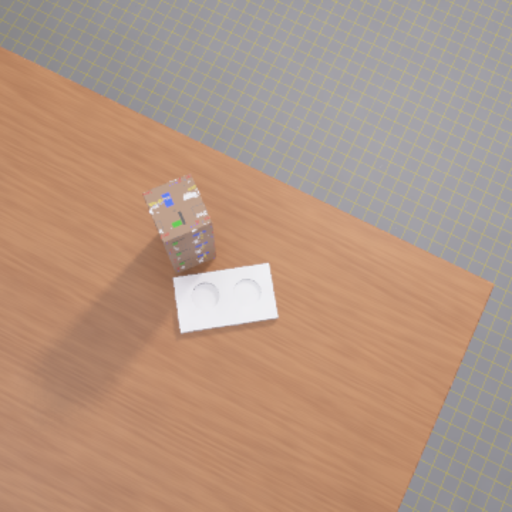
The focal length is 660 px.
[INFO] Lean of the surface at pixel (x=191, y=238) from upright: 1°
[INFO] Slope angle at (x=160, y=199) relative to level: 0°
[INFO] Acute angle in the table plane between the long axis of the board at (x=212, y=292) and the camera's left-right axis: 9°
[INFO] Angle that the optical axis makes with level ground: 77°
